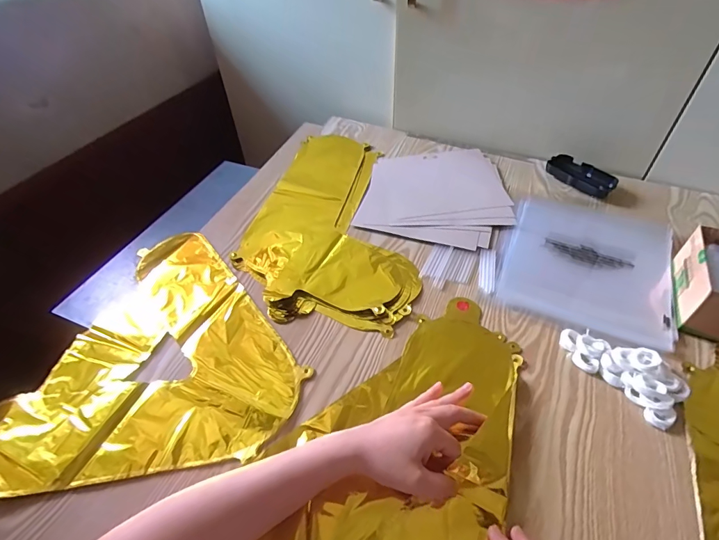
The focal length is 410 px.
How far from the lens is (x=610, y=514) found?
14.41 inches

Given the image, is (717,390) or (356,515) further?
(717,390)

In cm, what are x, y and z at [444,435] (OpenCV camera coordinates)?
(7.8, 15.1, 37.0)

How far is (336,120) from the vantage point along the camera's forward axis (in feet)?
2.83

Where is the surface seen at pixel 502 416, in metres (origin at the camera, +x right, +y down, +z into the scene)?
(0.144, 0.147, 0.408)

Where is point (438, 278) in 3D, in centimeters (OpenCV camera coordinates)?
(10.9, 1.2, 55.9)

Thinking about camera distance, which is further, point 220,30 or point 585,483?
point 220,30

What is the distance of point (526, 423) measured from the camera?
422 mm

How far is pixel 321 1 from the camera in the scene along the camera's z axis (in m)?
1.19

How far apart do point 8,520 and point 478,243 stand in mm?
613

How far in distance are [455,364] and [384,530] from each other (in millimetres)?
187

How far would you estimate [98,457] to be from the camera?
0.41 meters

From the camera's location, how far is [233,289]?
556mm

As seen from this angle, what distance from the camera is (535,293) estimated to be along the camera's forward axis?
54.1 cm

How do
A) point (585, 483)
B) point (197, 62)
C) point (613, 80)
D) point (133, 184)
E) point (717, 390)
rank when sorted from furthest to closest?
point (197, 62)
point (133, 184)
point (613, 80)
point (717, 390)
point (585, 483)

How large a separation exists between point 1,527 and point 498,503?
1.486 ft

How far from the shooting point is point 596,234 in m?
0.61

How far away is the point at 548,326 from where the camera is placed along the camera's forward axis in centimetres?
50.1

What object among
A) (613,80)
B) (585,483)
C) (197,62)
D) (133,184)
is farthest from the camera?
(197,62)

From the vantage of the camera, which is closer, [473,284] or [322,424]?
[322,424]

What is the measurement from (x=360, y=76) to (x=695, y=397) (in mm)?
1285

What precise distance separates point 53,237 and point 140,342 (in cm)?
53.0

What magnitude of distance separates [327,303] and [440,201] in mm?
271
